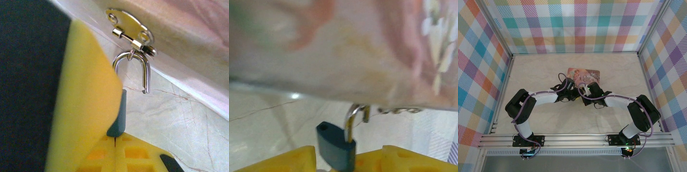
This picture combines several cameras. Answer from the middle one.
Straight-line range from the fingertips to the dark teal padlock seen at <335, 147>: 8 mm.
